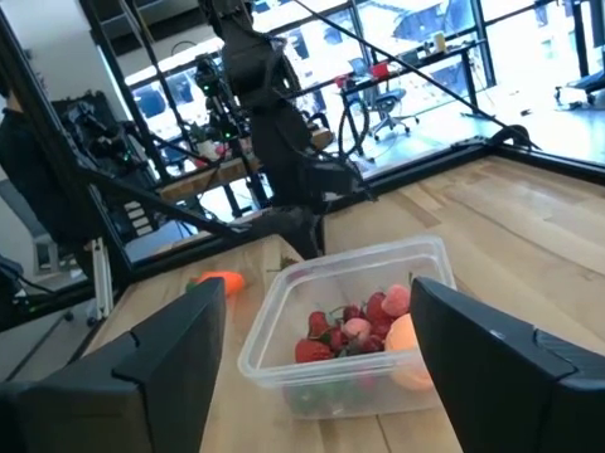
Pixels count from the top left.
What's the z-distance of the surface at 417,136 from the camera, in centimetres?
409.7 cm.
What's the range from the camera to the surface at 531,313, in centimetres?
35.9 cm.
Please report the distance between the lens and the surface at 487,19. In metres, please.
3.836 m.
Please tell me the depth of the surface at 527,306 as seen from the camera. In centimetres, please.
36.9 cm.
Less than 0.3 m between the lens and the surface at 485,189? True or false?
False.
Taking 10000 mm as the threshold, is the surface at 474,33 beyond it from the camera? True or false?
False.
